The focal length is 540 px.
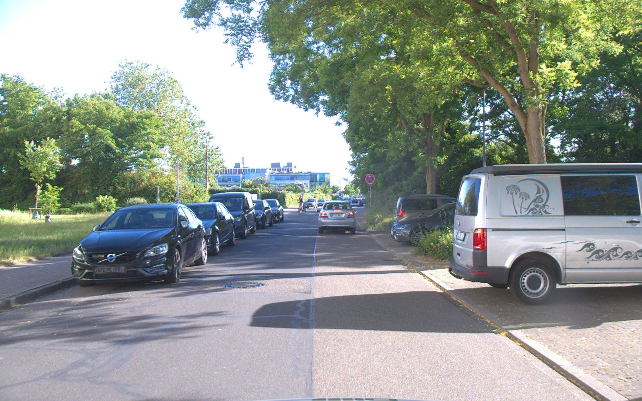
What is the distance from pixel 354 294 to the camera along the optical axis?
8833 millimetres

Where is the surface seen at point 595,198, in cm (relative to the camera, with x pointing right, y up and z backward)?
(462, -2, -928)

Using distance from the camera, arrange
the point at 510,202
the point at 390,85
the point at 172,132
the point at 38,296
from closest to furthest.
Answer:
1. the point at 510,202
2. the point at 38,296
3. the point at 390,85
4. the point at 172,132

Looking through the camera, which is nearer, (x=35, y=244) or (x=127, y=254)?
(x=127, y=254)

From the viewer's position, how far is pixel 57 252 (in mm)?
14166

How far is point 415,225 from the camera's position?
1808 cm

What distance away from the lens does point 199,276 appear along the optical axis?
427 inches

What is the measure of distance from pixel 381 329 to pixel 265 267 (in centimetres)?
600

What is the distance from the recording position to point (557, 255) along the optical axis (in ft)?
24.6

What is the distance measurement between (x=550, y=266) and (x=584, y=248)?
0.57m

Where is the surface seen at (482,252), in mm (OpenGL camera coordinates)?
(2355, -791, -8163)

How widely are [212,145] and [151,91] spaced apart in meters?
15.8

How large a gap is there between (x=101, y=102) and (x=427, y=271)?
159 ft

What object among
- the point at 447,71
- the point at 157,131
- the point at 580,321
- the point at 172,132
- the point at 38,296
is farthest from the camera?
the point at 172,132

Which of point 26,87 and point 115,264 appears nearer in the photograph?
point 115,264

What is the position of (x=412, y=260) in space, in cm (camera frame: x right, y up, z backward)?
(218, -153, -1368)

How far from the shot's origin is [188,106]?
62.7 m

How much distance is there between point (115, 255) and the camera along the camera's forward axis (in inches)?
367

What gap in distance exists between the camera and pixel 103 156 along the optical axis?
47710 mm

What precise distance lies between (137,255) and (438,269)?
20.9 feet

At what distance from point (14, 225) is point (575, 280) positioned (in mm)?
23296

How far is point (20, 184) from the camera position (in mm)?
52761

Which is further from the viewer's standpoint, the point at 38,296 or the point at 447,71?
the point at 447,71
